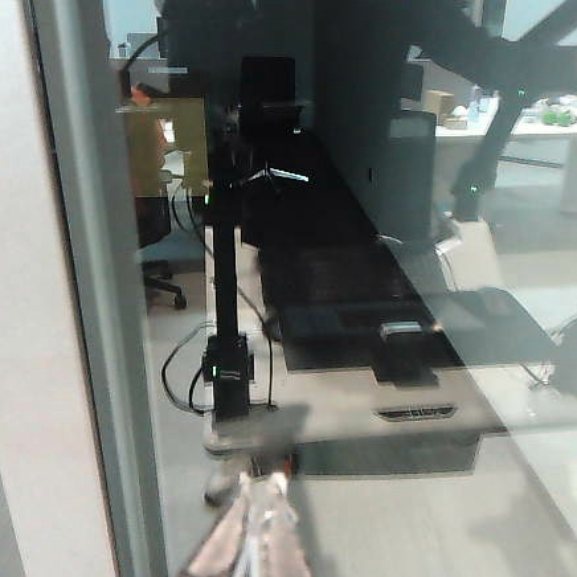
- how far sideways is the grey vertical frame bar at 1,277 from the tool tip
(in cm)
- left by 9.4 centimetres
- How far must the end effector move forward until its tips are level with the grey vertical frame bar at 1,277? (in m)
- around 0.103 metres
